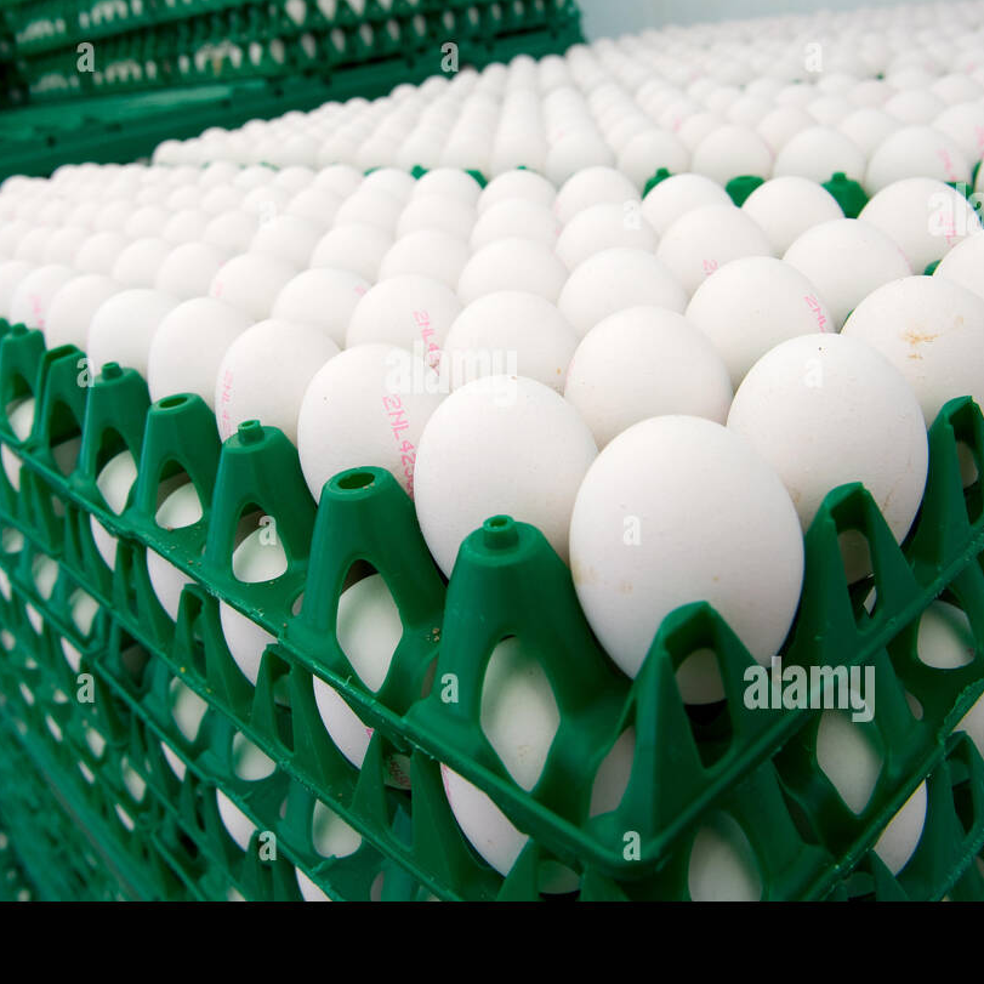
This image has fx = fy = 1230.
the white egg located at (683,541) width (real)	4.2 cm.
